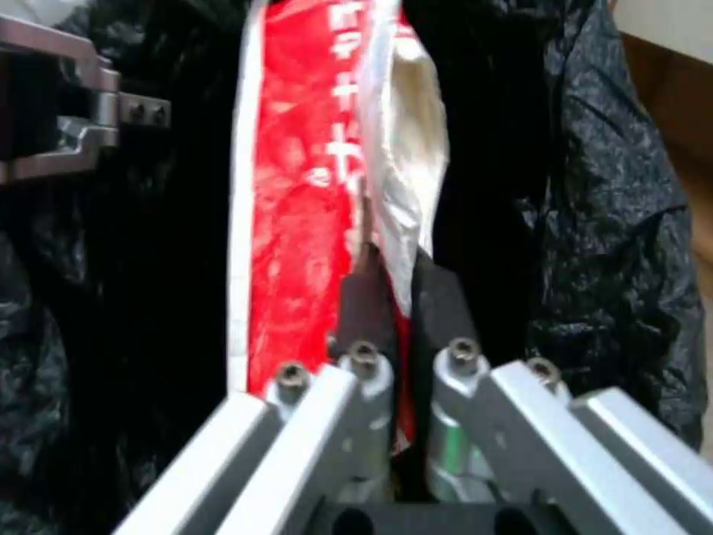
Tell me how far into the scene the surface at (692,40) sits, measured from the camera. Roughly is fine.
Approximately 61 cm.
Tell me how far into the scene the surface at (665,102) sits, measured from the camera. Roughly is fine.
87 cm, roughly.
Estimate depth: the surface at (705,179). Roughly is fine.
It's roughly 78 cm from the lens.
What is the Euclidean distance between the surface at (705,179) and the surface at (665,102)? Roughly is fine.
Close to 18 cm.
